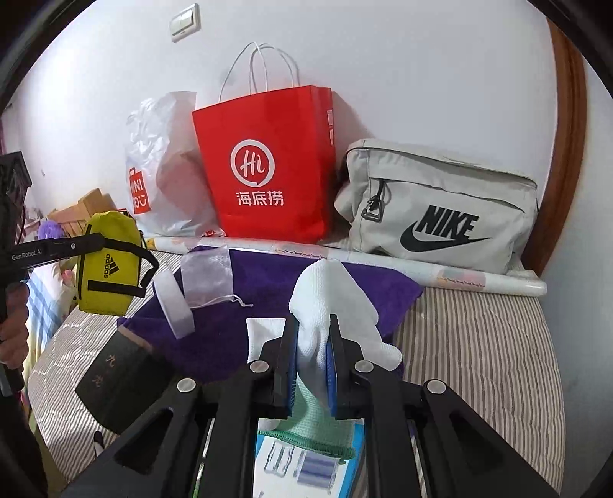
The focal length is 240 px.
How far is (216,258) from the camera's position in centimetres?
35.9

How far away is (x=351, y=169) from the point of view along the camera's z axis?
341 millimetres

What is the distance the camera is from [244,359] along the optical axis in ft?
0.810

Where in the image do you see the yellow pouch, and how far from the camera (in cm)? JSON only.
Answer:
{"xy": [107, 264], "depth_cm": 17.3}

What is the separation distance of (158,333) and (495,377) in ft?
1.438

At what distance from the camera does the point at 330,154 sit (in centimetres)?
37.9

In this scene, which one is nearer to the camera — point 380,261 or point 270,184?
point 380,261

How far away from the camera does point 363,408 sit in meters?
0.064

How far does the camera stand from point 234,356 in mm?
251

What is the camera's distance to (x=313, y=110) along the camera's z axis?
288mm

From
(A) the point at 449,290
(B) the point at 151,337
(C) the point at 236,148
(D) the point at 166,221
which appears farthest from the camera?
(D) the point at 166,221

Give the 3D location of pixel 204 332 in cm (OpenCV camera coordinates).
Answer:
(-13.9, 9.4, 27.7)

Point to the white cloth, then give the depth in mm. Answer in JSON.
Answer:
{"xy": [330, 303], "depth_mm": 114}

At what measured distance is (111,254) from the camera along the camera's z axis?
0.176 m

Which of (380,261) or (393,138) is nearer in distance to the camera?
(380,261)

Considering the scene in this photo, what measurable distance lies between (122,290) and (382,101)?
470mm

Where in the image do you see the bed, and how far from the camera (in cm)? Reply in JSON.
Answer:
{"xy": [479, 345], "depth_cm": 23.2}

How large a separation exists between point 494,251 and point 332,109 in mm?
359

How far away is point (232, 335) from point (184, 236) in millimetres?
270

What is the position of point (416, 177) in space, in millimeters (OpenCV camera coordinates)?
(148, -118, 294)
